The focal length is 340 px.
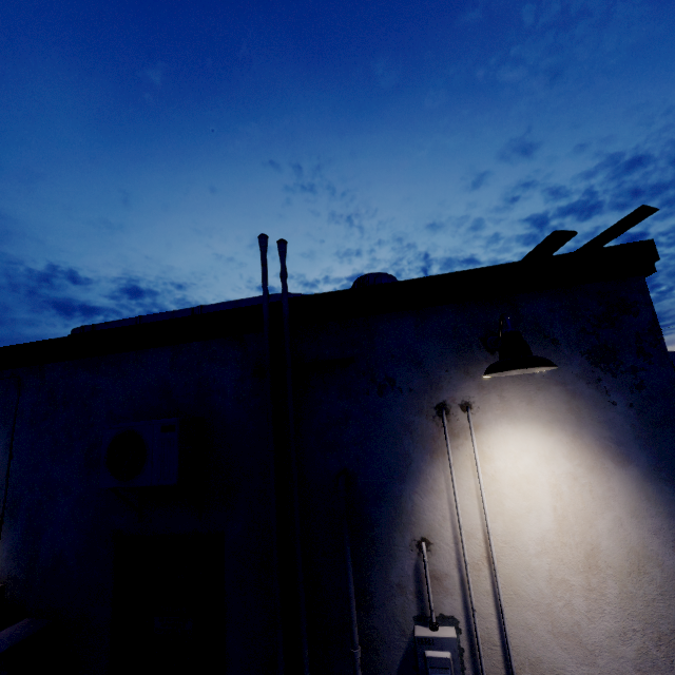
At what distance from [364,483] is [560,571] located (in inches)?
59.4

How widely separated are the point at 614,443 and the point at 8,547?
225 inches

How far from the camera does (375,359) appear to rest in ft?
9.97

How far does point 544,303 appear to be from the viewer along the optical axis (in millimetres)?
2822

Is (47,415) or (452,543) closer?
(452,543)

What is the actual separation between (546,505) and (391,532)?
119 centimetres

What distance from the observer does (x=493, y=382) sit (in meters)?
2.79

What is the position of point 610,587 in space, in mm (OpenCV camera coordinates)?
(1896, 1742, 2348)

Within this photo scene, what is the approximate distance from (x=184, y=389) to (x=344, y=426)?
5.53ft

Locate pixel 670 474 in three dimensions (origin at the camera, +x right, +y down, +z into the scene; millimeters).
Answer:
(2370, 973, 2404)

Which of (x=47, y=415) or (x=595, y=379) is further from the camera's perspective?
(x=47, y=415)

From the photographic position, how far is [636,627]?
7.47 ft

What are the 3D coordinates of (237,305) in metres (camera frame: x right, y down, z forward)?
(-1.36, -0.44, 4.62)

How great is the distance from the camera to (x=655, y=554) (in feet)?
7.65

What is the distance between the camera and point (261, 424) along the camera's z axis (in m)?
3.15

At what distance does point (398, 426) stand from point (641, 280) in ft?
7.47

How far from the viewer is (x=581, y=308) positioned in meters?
2.75

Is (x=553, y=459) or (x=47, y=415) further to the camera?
(x=47, y=415)

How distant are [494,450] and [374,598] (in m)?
1.49

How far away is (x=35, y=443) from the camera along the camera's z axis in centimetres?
368

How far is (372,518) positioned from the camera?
2775 mm
